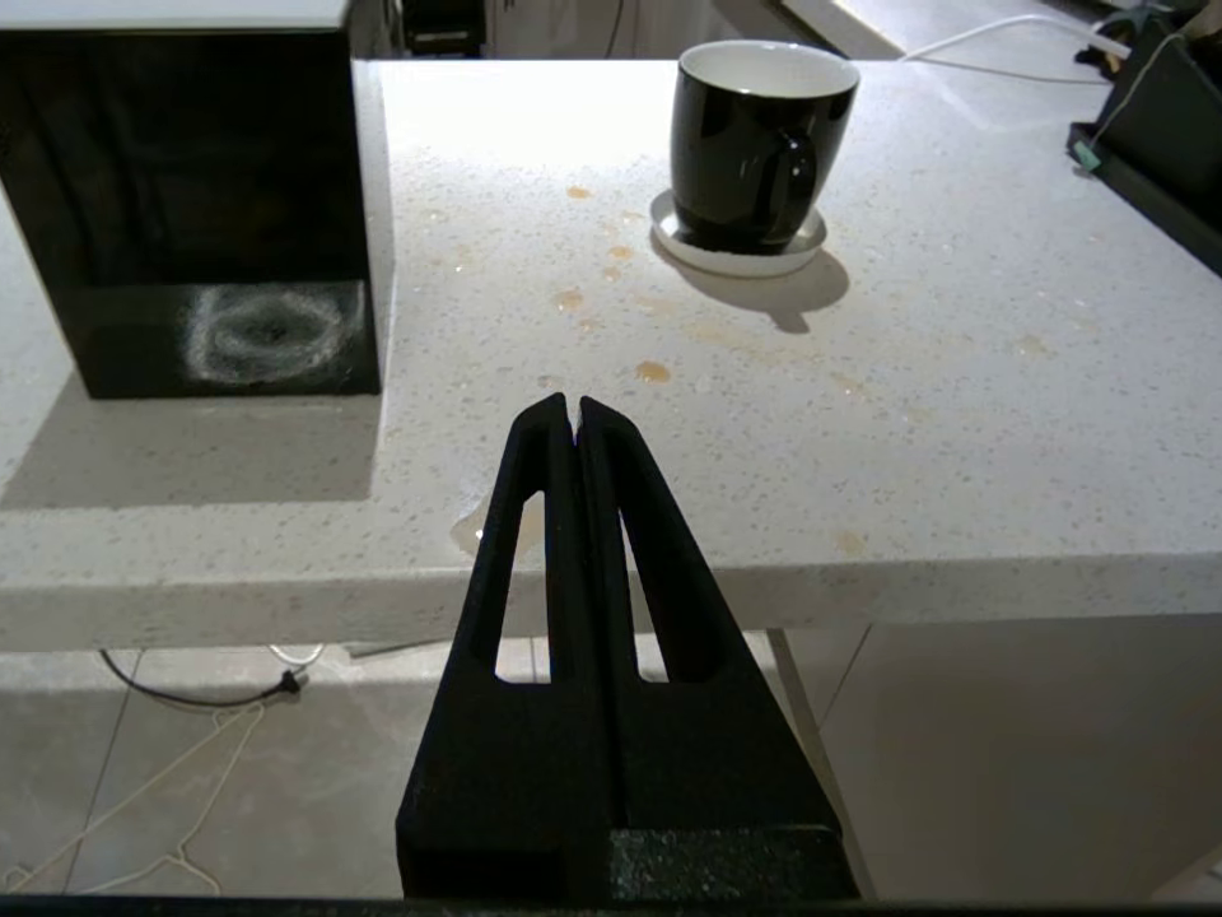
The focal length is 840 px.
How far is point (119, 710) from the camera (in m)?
1.27
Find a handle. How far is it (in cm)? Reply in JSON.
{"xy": [786, 195], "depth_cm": 43.8}
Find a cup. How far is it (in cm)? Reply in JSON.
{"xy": [763, 91], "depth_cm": 42.3}
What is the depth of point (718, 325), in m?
0.44
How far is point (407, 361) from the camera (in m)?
0.41
